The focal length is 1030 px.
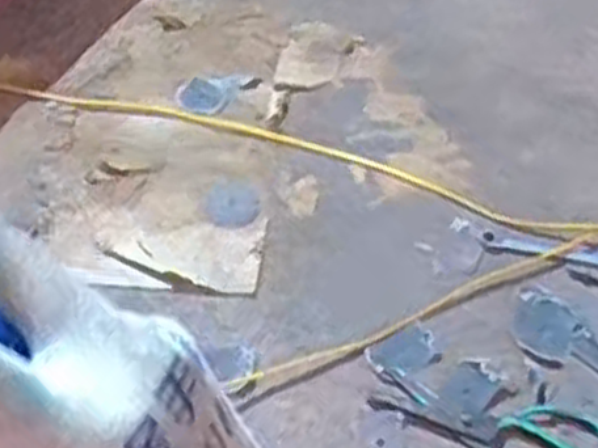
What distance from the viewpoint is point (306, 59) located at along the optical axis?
1.43 m

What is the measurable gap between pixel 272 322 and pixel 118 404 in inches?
37.94

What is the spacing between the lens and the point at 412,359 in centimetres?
106.3

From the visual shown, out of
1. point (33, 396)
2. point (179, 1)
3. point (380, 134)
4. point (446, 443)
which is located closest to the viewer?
point (33, 396)

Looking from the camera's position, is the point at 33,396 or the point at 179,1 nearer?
the point at 33,396

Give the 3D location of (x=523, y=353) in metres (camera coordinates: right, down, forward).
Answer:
(0.226, 0.130, 1.064)

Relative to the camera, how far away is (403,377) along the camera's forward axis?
1.05 m

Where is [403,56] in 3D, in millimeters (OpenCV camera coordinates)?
(143, -230, 1429)

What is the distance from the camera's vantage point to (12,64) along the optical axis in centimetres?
149.9

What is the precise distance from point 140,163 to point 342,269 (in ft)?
0.95

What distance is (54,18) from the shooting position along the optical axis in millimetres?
1573

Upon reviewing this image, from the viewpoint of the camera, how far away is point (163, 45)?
1459 mm

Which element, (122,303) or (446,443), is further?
(122,303)

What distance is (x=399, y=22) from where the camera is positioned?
1462 mm

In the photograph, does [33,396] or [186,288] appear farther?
[186,288]

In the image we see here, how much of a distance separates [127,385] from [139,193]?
1.09 m

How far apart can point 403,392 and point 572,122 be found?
47.4cm

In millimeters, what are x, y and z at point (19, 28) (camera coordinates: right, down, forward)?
(-420, -294, 1524)

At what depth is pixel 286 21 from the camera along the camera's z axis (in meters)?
1.50

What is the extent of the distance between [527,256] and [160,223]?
0.42m

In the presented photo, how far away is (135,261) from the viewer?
1190 millimetres

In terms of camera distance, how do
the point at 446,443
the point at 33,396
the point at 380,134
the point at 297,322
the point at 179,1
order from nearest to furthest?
the point at 33,396 < the point at 446,443 < the point at 297,322 < the point at 380,134 < the point at 179,1

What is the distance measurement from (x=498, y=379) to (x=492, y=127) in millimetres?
396
